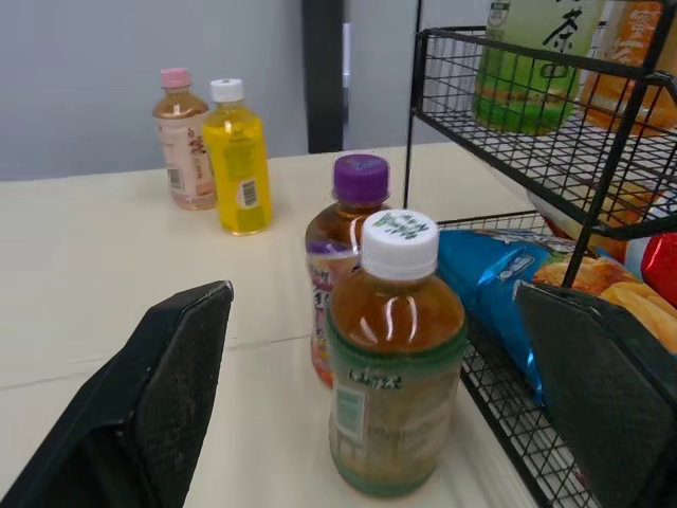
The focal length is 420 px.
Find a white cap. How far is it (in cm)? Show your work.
Location: (400, 238)
Endpoints: (363, 243), (437, 247)
Size in pixels = √((437 - 363)² + (247 - 243)²) = 74 px
Actual size ≈ 2.8 cm
Depth = focal length × actual size / size in pixels = 420 × 2.8 / 74 = 15.9 cm
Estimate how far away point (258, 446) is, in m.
0.252
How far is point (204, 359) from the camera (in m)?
0.081
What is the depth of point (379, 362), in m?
0.165
